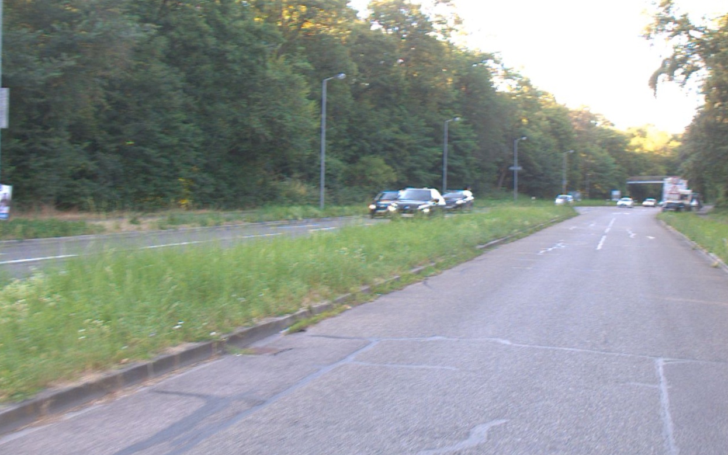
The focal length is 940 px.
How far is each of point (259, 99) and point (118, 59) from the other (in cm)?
1553

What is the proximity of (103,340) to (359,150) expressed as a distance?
2671 inches

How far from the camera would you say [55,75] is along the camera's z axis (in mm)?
28386

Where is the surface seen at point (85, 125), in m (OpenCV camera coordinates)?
(-10.87, -3.79, 36.83)

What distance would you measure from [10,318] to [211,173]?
4033 cm

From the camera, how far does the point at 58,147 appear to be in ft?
112

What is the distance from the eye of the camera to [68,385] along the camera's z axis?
22.5ft

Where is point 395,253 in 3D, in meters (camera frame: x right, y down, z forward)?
(0.60, 0.46, 17.92)

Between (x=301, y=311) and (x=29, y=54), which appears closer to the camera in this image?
(x=301, y=311)

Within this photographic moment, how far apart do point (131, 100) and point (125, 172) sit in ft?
10.1

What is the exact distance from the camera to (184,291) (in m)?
9.82

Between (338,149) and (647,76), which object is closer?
(647,76)

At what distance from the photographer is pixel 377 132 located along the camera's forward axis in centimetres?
7635

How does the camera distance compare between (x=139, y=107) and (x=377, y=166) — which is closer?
(x=139, y=107)

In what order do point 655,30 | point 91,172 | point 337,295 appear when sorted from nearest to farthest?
point 337,295 → point 91,172 → point 655,30

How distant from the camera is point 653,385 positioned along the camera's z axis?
8.10 metres

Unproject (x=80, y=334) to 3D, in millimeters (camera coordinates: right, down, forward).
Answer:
(-2262, 812, 7614)

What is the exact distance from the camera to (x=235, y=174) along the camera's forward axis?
50.0 meters

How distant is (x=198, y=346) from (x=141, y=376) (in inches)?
43.4

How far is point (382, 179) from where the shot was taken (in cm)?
7607

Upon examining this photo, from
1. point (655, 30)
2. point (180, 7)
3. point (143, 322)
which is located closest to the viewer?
point (143, 322)

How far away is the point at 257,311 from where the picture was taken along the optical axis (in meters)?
10.6

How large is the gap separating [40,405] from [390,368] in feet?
10.5
